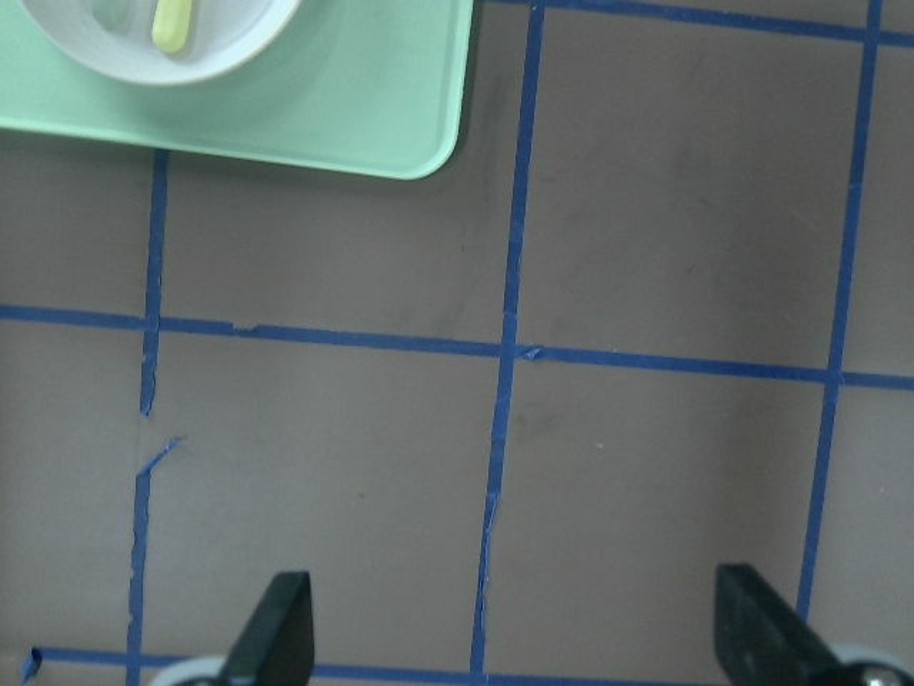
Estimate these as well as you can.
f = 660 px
Operator: What's the distance to the white plate at x=230, y=29 from the camera position?
Robot: 43.4cm
Operator: Left or right of the gripper: the white plate at x=230, y=29?
Robot: Left
Operator: Am I, at my fingertips, closer than 24cm to the mint-green tray at x=357, y=92?
Robot: Nope
